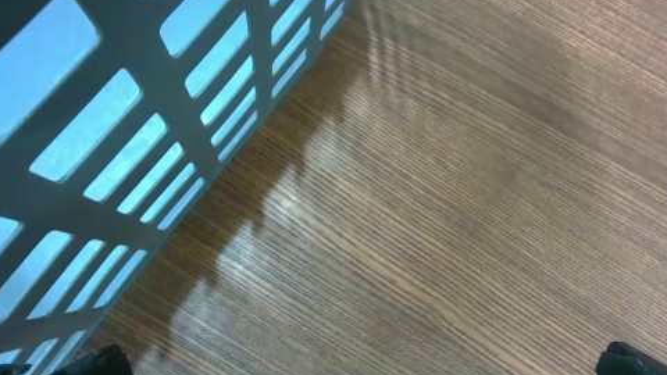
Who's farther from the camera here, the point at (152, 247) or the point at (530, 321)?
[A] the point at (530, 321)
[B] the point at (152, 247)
A

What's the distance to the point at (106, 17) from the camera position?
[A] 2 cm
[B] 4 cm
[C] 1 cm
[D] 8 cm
D

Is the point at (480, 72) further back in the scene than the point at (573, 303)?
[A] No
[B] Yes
B

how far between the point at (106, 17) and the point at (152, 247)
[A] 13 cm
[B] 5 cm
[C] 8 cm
A

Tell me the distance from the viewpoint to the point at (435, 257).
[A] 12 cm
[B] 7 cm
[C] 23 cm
C

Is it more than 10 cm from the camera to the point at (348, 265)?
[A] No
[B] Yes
B

